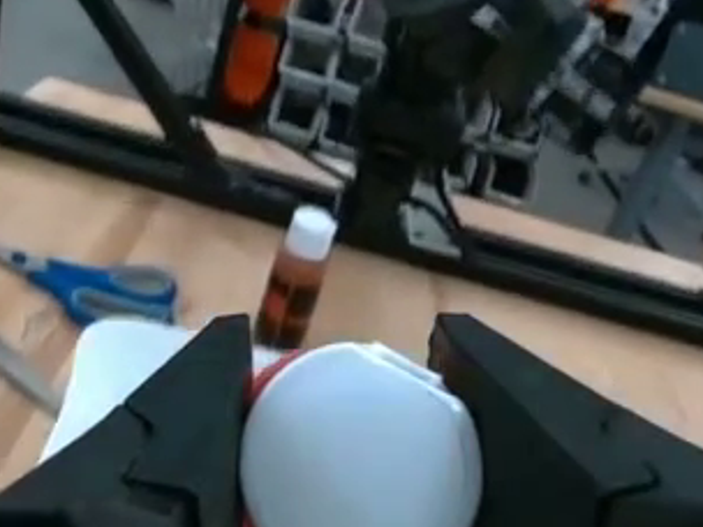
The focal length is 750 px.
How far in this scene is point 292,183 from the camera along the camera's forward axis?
25.99 inches

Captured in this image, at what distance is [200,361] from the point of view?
0.086 metres

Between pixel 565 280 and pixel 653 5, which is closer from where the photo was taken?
pixel 565 280

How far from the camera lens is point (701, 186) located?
363.9cm

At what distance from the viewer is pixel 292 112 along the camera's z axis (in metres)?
2.336

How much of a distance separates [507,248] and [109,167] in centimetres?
35.4

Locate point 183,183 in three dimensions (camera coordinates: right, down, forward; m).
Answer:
(-0.142, -0.067, 0.612)

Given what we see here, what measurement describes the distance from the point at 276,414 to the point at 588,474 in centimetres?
3.2

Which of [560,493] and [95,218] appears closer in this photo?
[560,493]

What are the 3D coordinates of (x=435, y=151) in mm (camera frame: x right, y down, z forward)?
(64, -90, 598)

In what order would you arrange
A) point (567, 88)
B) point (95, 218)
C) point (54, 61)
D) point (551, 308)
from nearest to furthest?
point (567, 88) < point (95, 218) < point (551, 308) < point (54, 61)

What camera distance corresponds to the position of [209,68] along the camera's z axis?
2614mm

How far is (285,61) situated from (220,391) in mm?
2309

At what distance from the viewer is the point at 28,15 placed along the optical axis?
10.190 ft

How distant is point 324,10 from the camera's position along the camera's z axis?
2.254 metres

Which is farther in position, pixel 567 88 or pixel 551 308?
pixel 551 308

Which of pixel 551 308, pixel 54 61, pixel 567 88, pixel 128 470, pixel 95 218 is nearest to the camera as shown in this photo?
pixel 128 470

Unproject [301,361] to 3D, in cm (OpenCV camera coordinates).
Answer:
(-0.6, 1.1, 8.5)

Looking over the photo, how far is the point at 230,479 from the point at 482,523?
3.0 centimetres

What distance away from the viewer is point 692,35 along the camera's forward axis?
2019 millimetres

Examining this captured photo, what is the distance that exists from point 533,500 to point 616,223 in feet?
8.870

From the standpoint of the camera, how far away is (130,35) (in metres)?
0.559
